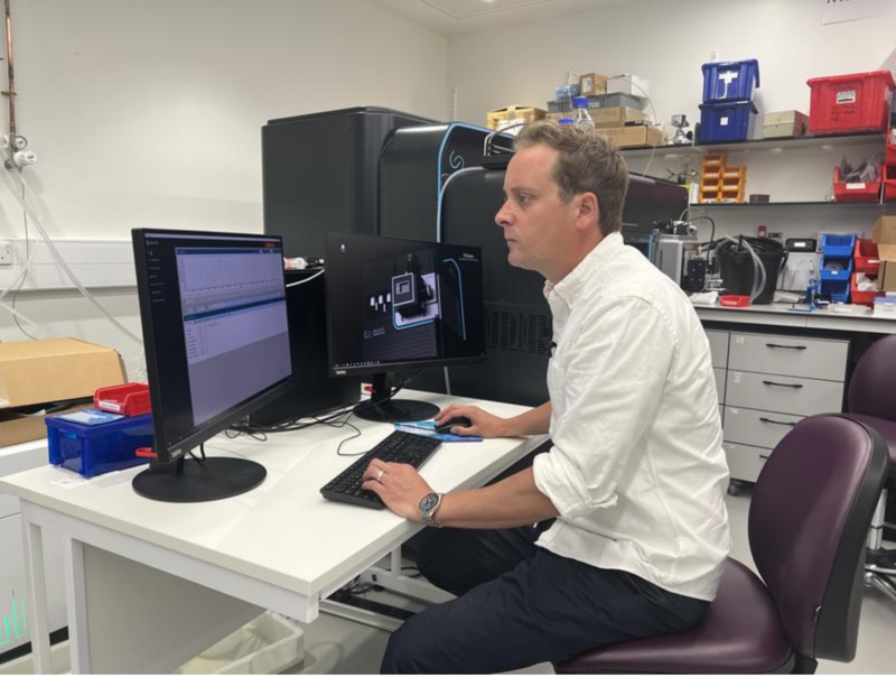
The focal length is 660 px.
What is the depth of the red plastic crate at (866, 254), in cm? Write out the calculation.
Edge pixels: (866, 238), (866, 274)
Real size ≈ 19.0 cm
Size in pixels = 274 - 238 = 36 px
Depth = focal length · real size / size in pixels = 660 · 19.0 / 36 = 348.3 cm
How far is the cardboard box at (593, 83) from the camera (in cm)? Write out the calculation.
Edge pixels: (578, 84), (607, 84)
Real size ≈ 19.6 cm
Size in pixels = 607 - 578 = 29 px
Depth = focal length · real size / size in pixels = 660 · 19.6 / 29 = 446.1 cm
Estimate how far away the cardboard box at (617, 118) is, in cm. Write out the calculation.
Edge pixels: (592, 119), (645, 114)
Real size ≈ 35.4 cm
Size in pixels = √((645 - 592)² + (119 - 114)²) = 53 px
Depth = focal length · real size / size in pixels = 660 · 35.4 / 53 = 440.8 cm
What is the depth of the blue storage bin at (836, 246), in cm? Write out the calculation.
Edge pixels: (820, 245), (855, 245)
Real size ≈ 18.8 cm
Size in pixels = 855 - 820 = 35 px
Depth = focal length · real size / size in pixels = 660 · 18.8 / 35 = 354.5 cm
